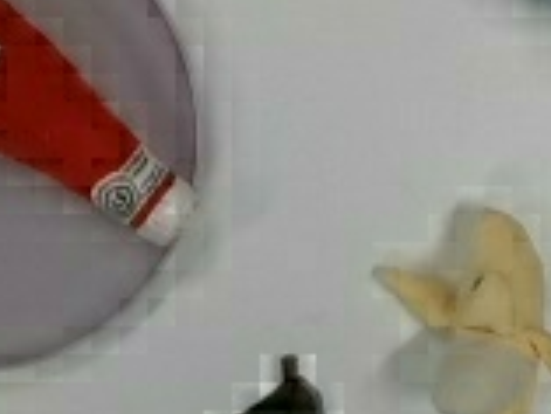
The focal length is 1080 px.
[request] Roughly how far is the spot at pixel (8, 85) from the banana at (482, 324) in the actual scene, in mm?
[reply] 272
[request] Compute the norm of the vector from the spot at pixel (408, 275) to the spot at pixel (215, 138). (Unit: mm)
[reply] 127
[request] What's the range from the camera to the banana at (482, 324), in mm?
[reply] 571
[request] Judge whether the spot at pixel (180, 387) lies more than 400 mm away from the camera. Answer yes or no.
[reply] Yes.
